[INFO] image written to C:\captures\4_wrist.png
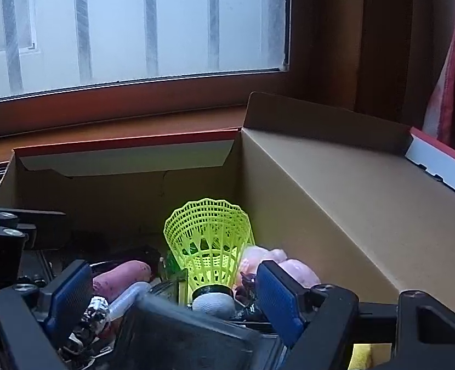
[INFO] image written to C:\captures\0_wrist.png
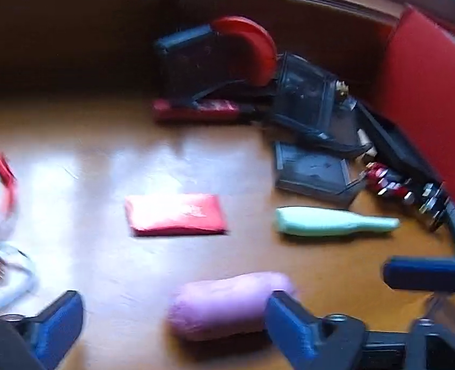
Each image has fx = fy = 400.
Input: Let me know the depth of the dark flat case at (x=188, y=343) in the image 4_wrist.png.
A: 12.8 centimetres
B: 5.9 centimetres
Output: A: 12.8 centimetres
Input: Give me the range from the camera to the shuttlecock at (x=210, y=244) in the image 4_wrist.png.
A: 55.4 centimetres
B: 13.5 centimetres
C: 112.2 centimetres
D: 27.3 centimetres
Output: D: 27.3 centimetres
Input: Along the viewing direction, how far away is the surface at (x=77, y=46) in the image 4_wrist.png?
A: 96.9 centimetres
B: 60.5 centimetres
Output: B: 60.5 centimetres
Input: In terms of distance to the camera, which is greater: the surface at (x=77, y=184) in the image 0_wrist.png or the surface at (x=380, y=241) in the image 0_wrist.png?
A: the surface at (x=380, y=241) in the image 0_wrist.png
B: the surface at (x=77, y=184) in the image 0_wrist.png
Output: A: the surface at (x=380, y=241) in the image 0_wrist.png
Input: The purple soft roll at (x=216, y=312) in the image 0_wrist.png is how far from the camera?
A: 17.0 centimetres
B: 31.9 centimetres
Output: A: 17.0 centimetres
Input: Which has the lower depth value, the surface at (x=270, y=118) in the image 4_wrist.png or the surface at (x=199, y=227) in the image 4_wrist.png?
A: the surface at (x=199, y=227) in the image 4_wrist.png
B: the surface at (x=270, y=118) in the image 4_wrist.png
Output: A: the surface at (x=199, y=227) in the image 4_wrist.png
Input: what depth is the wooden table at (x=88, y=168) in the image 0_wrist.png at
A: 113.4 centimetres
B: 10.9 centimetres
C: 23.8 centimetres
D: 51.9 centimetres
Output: C: 23.8 centimetres
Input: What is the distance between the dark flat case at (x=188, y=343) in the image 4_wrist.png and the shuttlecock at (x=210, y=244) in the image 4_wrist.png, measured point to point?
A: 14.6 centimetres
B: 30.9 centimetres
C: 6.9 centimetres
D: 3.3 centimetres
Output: A: 14.6 centimetres
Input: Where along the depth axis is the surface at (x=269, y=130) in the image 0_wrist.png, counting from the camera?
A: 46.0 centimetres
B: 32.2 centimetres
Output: B: 32.2 centimetres
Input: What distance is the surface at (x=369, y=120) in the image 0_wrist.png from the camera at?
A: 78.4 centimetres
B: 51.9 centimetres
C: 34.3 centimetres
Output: C: 34.3 centimetres
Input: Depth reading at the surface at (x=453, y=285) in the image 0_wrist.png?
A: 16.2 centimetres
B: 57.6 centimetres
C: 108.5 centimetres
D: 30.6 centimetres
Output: A: 16.2 centimetres
